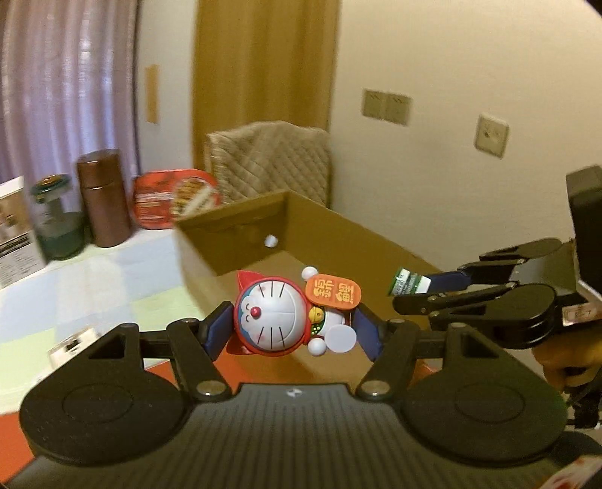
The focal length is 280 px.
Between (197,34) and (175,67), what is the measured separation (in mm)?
165

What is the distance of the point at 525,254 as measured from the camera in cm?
17.0

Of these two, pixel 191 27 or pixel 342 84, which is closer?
pixel 191 27

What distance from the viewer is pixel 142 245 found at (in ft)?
1.74

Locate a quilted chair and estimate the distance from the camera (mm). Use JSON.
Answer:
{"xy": [271, 162], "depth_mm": 780}

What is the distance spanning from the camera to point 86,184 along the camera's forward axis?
0.44 metres

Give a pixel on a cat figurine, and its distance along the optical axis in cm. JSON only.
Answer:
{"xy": [280, 320], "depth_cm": 13.0}

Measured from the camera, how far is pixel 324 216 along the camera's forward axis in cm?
43.8

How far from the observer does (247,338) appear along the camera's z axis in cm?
13.0

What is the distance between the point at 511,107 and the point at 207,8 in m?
0.79

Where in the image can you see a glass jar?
(57,218)

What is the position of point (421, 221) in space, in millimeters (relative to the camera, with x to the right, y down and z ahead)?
(385, -53, 793)

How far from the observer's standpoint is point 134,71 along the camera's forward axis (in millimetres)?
1011

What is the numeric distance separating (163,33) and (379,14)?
694 mm

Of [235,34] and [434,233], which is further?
[434,233]

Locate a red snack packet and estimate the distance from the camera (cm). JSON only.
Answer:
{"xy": [173, 199], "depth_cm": 57.8}

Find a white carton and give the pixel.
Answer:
[15, 233]

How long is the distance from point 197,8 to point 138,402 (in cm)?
76.3

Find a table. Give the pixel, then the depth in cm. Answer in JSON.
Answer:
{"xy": [113, 271], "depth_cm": 45.2}

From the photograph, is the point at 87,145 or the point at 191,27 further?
the point at 87,145

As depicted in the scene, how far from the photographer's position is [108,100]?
1.04 metres

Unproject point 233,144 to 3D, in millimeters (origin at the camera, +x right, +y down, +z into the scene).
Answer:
(-155, -243, 682)

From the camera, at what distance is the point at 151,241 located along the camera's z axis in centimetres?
54.9
